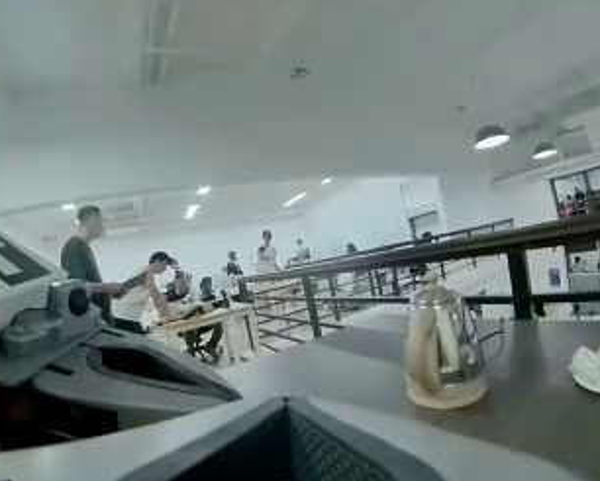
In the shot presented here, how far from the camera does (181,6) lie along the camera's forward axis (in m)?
2.274

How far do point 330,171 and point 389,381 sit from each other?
3.926 m

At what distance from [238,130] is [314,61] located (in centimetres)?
130.8

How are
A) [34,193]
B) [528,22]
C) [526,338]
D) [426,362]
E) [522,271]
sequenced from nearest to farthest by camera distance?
[426,362], [526,338], [522,271], [34,193], [528,22]

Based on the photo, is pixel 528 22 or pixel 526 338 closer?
pixel 526 338

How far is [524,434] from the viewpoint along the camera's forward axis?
0.321 m

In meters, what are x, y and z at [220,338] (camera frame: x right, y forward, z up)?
(-1.111, 3.904, -1.370)

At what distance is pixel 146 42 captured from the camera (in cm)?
236.5

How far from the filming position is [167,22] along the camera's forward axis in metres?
2.229

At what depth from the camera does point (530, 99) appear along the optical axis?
434.0 cm

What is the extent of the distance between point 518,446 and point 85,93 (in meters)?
4.043

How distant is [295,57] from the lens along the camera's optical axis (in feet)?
10.942

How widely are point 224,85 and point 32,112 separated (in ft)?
7.310

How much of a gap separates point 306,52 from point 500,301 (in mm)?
3479

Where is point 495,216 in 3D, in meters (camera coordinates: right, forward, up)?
(4.364, 5.945, 0.561)

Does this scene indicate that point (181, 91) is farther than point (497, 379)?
Yes

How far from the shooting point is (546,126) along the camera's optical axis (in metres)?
4.867

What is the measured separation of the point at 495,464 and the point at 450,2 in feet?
13.652

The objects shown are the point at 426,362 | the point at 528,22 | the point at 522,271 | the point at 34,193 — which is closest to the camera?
the point at 426,362

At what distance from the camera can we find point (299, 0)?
2518 millimetres

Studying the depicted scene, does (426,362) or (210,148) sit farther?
(210,148)

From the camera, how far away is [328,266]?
1.832 metres

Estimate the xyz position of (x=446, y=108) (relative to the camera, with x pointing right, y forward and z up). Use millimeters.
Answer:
(2487, 4554, 2254)
